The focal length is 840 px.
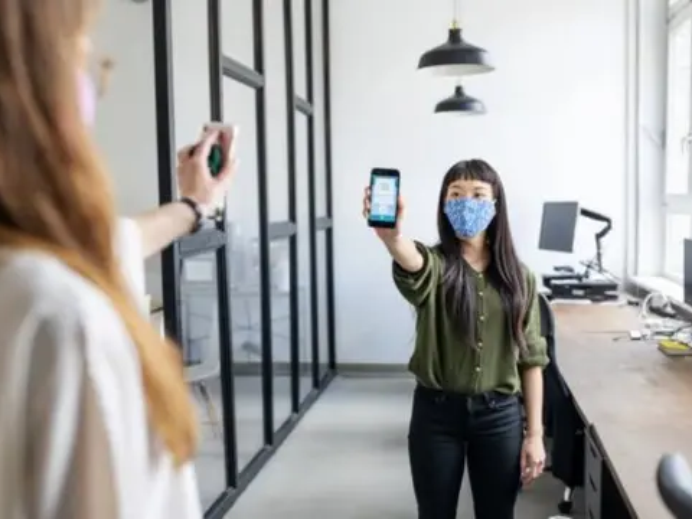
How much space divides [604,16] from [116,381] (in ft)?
20.0

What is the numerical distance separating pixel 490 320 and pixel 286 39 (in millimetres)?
3218

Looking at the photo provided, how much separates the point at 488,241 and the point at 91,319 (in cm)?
190

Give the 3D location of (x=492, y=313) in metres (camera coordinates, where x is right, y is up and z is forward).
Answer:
(0.41, -0.15, 2.33)

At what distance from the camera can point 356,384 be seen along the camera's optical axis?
6215 millimetres

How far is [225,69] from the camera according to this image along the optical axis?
3.81m

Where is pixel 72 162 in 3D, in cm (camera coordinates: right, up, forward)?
(-22, 8, 66)

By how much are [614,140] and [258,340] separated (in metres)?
3.18

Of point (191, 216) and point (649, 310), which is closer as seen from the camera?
point (191, 216)

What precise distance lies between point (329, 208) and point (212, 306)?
2.72 meters

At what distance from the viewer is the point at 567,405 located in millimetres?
3078

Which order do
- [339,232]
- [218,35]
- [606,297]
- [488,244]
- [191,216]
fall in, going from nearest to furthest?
1. [191,216]
2. [488,244]
3. [218,35]
4. [606,297]
5. [339,232]

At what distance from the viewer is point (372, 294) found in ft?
21.2

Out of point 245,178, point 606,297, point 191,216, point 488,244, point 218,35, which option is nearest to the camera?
point 191,216

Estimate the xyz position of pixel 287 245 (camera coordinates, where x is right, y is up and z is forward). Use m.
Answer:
(-0.36, 0.08, 5.17)

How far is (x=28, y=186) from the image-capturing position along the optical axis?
0.64m

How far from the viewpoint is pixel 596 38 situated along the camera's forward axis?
240 inches

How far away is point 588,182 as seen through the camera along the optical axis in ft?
20.3

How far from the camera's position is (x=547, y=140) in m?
6.18

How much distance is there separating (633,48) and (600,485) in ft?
14.7

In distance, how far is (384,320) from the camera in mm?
6481

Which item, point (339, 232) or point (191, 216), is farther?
point (339, 232)

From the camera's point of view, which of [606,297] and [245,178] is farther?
[606,297]
